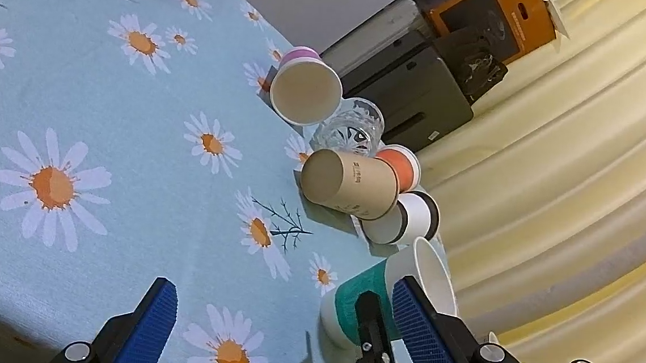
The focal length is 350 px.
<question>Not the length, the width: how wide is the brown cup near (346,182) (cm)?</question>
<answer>around 5.4 centimeters</answer>
